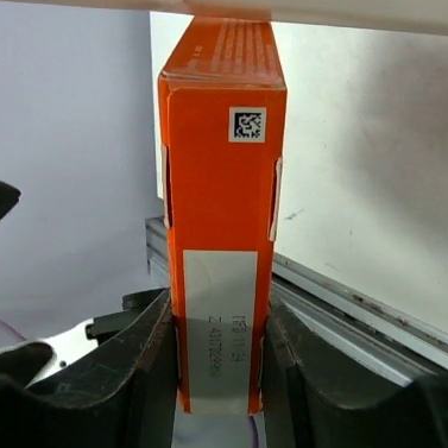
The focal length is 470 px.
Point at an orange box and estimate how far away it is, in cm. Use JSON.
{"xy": [221, 88], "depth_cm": 8.6}
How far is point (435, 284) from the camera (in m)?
0.275
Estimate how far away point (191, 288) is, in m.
0.112
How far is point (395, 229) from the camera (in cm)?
29.7
